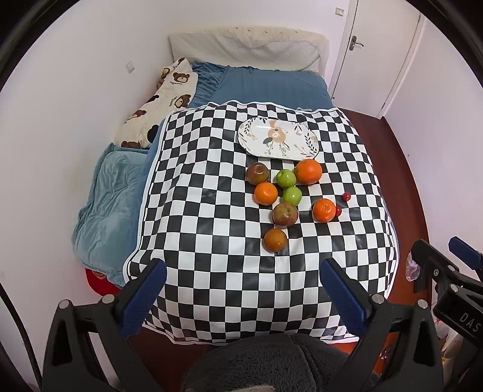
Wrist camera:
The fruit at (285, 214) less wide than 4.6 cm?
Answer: No
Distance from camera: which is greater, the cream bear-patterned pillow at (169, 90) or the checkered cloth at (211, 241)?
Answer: The cream bear-patterned pillow
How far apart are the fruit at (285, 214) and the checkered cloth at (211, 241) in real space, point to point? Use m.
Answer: 0.183 m
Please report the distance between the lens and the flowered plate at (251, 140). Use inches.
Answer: 21.7 in
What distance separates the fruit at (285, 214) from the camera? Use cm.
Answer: 42.9 cm
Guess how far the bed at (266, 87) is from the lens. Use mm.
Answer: 1234 mm
